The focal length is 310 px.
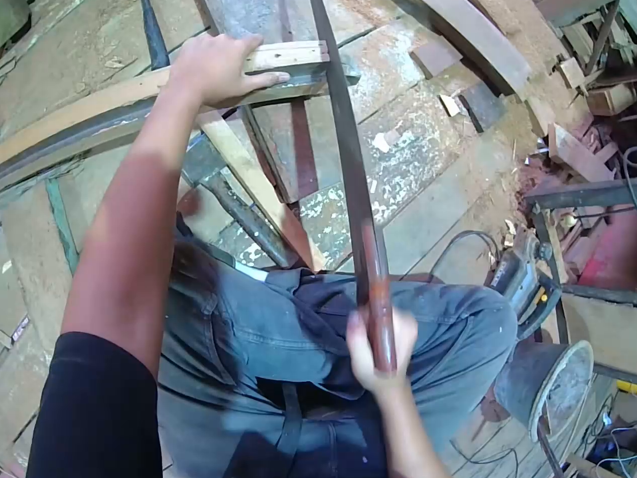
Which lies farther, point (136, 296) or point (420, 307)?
point (420, 307)

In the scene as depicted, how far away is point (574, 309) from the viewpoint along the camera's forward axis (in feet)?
2.02

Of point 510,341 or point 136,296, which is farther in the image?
point 510,341

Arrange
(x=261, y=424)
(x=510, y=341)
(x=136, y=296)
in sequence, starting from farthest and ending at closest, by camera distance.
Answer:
1. (x=510, y=341)
2. (x=261, y=424)
3. (x=136, y=296)

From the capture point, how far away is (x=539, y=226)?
0.64 metres

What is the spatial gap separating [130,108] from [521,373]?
92.3cm

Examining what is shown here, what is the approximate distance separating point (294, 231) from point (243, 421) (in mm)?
309

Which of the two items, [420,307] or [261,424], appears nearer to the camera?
[261,424]

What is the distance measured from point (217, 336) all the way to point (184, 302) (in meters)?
0.06

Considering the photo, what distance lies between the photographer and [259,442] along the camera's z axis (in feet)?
1.06

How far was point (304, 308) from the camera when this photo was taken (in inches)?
17.24

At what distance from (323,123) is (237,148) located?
0.471 feet

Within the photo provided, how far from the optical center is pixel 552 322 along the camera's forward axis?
672 mm

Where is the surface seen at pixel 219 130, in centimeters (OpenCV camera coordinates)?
(-16.0, -17.7, 46.4)

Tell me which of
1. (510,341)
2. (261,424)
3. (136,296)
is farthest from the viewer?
(510,341)

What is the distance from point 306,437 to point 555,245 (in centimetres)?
72.8

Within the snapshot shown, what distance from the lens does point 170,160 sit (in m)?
0.24

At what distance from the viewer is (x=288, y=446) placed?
0.33 metres

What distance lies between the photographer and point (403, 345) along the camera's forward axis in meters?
0.29

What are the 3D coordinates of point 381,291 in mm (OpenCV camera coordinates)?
(61, 50, 292)

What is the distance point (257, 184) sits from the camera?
0.49m

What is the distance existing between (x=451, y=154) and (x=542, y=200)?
0.26 m

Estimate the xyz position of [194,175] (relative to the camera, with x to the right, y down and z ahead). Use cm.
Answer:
(-19.8, -10.2, 46.2)
